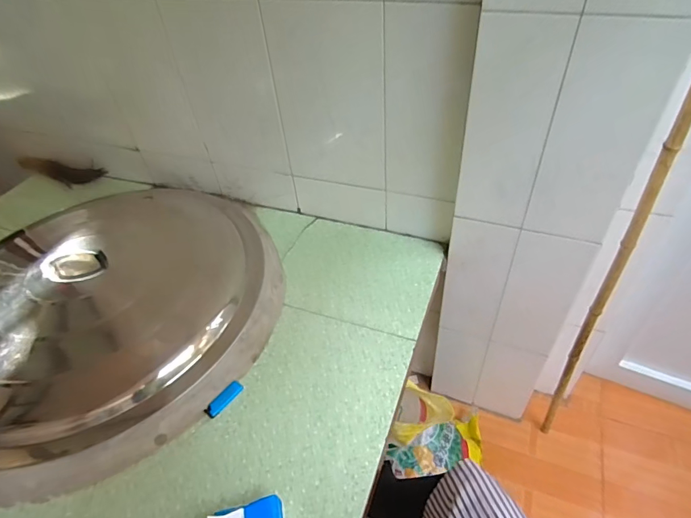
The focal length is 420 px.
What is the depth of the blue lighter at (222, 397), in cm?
78.4
